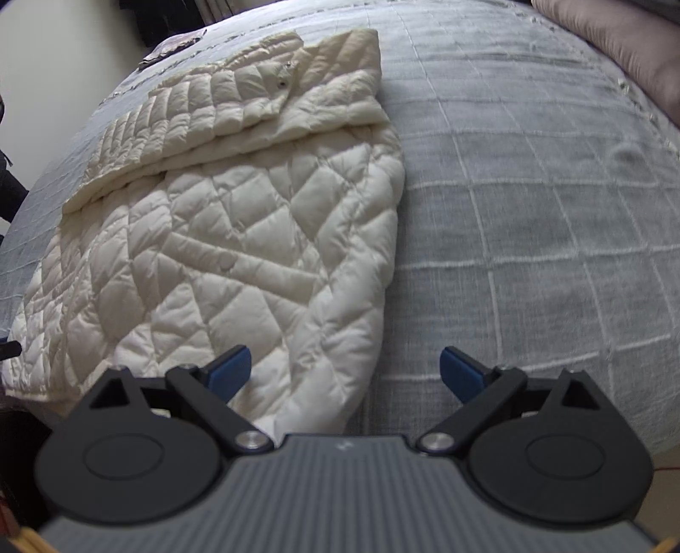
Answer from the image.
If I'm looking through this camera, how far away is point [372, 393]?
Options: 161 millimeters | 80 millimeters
161 millimeters
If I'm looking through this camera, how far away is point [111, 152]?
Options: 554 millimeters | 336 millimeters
336 millimeters
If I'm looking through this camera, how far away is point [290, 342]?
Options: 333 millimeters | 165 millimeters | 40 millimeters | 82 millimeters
165 millimeters
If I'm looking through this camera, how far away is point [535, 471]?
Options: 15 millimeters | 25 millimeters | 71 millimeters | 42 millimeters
42 millimeters
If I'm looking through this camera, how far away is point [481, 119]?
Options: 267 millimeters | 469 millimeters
267 millimeters
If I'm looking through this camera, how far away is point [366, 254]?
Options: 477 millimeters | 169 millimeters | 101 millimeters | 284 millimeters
169 millimeters
